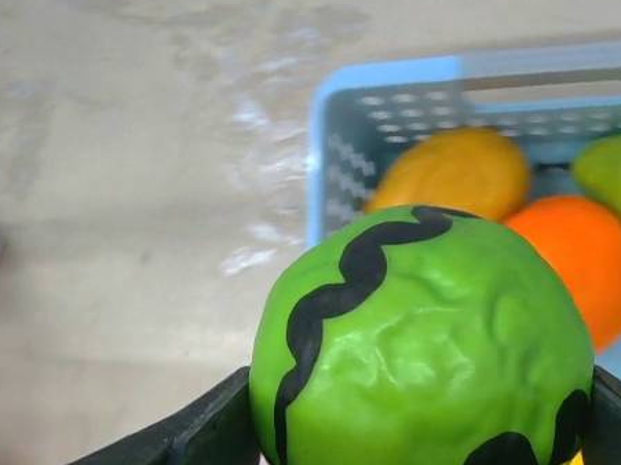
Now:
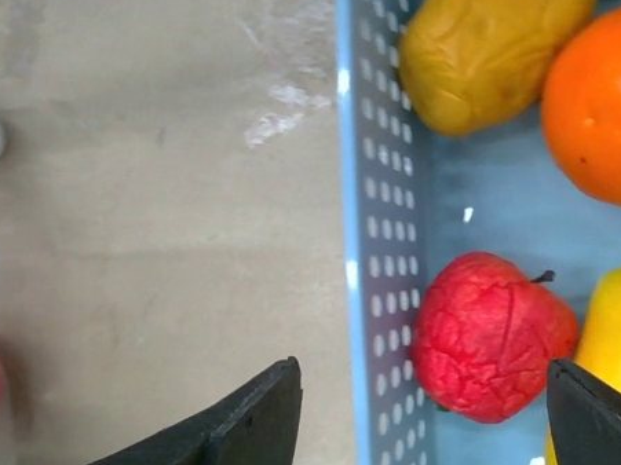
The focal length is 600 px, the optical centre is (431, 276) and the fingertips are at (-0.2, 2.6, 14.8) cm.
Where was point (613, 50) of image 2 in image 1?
[536, 242]
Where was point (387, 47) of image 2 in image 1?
[353, 213]
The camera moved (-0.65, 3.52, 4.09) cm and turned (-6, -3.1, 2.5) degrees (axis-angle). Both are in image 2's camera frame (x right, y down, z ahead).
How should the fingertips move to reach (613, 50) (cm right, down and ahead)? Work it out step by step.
Match in image 1: (536, 242)
Lens distortion: small
Corrected for the turn = (536, 242) rotated by (6, 3.1, -2.5) degrees = (568, 172)
Disparity in y = 172 - 50 = 122 px
Pixels from centre = 172 - 276 = -104 px
Depth = (focal length * move down - pixels from centre * move ahead) / disparity = (600 * 3.52 - (-104) * 4.09) / 122 = (2112 - (-425.36)) / 122 = 2537.36 / 122 = 20.8 cm
Right of the camera = (x - centre x) * depth / focal length = (613 - 431) * 20.8 / 600 = 6.3 cm
Down from the camera = (y - centre y) * depth / focal length = (50 - 276) * 20.8 / 600 = -7.8 cm
Offset = (right, down, depth) - fingertips = (6.3, -7.8, 20.8) - (-0.2, 2.6, 14.8) = (6.5, -10.4, 6.0) cm
Is that point where the fingertips would close? no
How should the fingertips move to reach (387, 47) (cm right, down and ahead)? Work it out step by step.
Match in image 1: (353, 213)
Lens distortion: small
Corrected for the turn = (353, 213) rotated by (6, 3.1, -2.5) degrees = (381, 152)
Disparity in y = 152 - 47 = 105 px
Pixels from centre = 152 - 276 = -124 px
Depth = (focal length * move down - pixels from centre * move ahead) / disparity = (600 * 3.52 - (-124) * 4.09) / 105 = (2112 - (-507.16)) / 105 = 2619.16 / 105 = 24.9 cm
Right of the camera = (x - centre x) * depth / focal length = (387 - 431) * 24.9 / 600 = -1.8 cm
Down from the camera = (y - centre y) * depth / focal length = (47 - 276) * 24.9 / 600 = -9.5 cm
Offset = (right, down, depth) - fingertips = (-1.8, -9.5, 24.9) - (-0.2, 2.6, 14.8) = (-1.6, -12.1, 10.1) cm
Is that point where the fingertips would close? no
